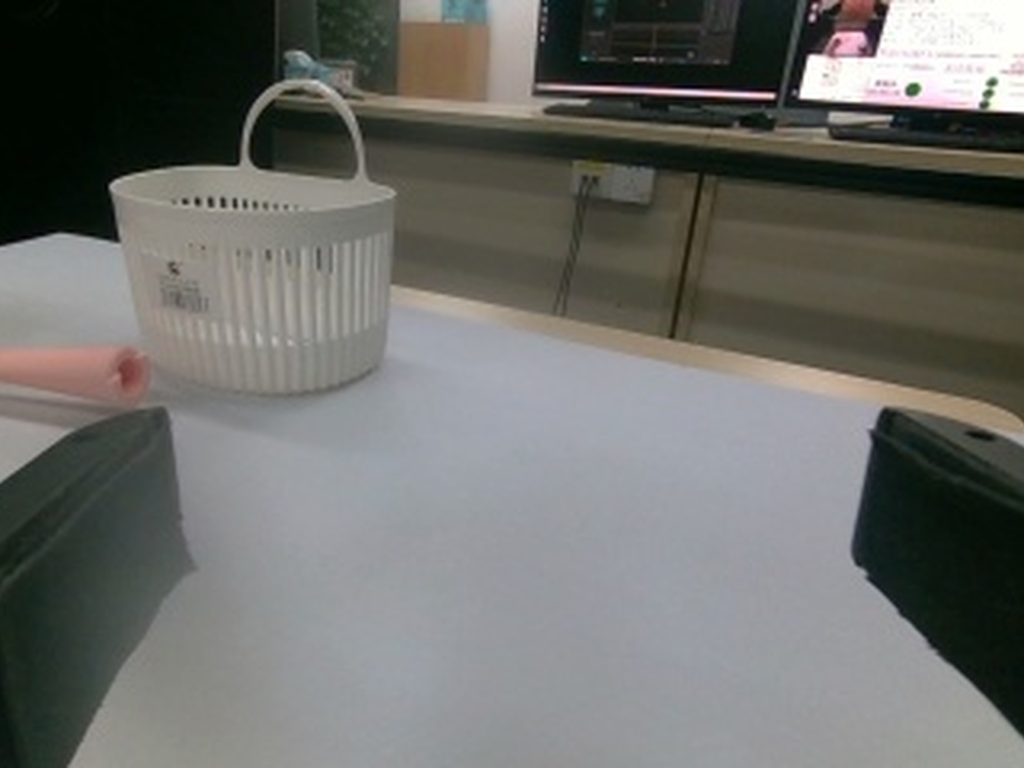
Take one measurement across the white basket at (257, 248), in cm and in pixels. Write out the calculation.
True size ~ 14.2 cm
Opposite edges: (130, 271), (393, 216)
Apparent size = sqrt((393 - 130)**2 + (271 - 216)**2) = 269 px
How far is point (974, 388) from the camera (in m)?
1.364
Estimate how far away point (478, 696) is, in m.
0.204
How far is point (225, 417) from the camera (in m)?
0.353
